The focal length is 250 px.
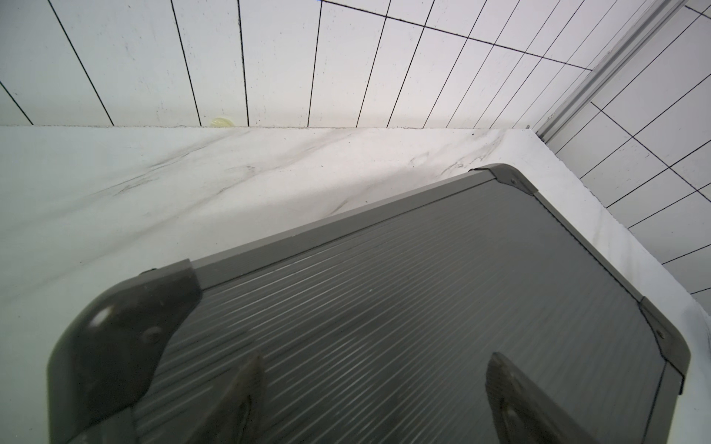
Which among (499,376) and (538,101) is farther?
(538,101)

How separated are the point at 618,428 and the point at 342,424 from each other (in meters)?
0.142

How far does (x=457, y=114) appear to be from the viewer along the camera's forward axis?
0.451 metres

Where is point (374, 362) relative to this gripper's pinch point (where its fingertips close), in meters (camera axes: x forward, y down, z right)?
(0.016, 0.008, 0.004)

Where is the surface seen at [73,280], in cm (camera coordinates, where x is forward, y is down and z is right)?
(17.2, 3.7, -20.1)

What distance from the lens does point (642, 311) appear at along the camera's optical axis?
184 mm

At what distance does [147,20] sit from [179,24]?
0.071 feet

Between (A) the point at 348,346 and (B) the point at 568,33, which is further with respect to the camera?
(B) the point at 568,33

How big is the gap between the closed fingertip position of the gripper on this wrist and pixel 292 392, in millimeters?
30

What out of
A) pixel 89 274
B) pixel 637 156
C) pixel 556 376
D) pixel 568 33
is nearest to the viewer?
pixel 556 376

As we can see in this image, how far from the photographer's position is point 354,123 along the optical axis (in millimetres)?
374

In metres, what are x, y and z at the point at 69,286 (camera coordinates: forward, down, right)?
(0.169, 0.041, -0.202)

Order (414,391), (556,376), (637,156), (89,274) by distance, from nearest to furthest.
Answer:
(414,391)
(556,376)
(89,274)
(637,156)

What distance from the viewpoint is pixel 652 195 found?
47.6cm

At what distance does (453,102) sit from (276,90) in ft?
0.964

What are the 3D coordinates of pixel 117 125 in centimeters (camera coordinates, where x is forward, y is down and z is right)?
(25.3, -9.3, -25.2)

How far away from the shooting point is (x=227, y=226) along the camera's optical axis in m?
0.227

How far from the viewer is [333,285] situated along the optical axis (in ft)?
0.406

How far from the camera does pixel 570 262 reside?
0.190 meters

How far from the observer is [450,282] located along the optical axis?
0.485 feet

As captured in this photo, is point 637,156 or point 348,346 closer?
point 348,346

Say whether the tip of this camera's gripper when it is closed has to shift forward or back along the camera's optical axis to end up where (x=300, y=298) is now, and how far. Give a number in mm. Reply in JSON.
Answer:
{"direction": "forward", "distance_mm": 21}

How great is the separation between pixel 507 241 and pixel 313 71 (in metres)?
0.270

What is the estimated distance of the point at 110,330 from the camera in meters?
0.088

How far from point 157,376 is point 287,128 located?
285 millimetres

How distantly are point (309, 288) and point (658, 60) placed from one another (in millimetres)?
718

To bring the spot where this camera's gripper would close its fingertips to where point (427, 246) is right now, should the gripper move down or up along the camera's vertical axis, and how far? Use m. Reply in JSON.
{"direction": "up", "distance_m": 0.036}
